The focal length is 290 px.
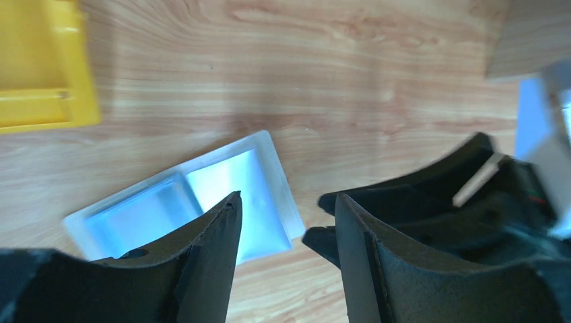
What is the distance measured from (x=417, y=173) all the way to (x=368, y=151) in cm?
14.6

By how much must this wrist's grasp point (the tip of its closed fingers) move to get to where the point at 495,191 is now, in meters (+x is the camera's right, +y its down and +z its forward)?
(0.112, -0.003, 0.007)

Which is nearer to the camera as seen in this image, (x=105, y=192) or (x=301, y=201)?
(x=105, y=192)

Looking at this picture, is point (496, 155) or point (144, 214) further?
point (144, 214)

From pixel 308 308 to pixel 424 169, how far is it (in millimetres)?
208

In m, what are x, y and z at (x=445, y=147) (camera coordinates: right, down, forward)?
(0.225, -0.024, 0.421)

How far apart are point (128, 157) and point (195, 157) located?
4.9 cm

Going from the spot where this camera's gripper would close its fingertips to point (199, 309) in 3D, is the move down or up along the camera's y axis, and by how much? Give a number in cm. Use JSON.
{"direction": "down", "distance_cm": 2.2}

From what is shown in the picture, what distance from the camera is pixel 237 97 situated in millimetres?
250

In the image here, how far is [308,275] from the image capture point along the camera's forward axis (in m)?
0.312

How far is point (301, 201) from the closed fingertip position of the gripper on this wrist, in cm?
15.0

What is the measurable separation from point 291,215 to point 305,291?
0.288 feet

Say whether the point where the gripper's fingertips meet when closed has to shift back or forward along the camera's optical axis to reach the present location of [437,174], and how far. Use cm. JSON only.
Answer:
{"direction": "forward", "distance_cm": 3.3}

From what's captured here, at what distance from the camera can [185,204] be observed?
0.236 metres

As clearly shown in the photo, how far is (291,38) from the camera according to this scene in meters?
0.272

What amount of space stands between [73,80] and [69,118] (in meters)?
0.029

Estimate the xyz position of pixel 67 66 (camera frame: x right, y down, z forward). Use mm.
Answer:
(-108, -47, 139)

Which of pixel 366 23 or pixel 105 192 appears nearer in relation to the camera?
pixel 105 192

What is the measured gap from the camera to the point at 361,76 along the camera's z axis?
12.67 inches

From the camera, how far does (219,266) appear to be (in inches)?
3.87

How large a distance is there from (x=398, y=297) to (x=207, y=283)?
5.3 centimetres

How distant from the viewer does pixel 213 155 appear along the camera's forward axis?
24.5 centimetres

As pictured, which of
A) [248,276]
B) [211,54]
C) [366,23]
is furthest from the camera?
[366,23]

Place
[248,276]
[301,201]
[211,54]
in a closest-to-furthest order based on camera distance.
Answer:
[211,54] < [248,276] < [301,201]

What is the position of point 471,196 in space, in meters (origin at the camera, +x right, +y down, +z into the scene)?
(0.109, 0.019, 0.173)

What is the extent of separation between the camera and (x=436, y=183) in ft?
0.605

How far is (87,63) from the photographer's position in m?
0.144
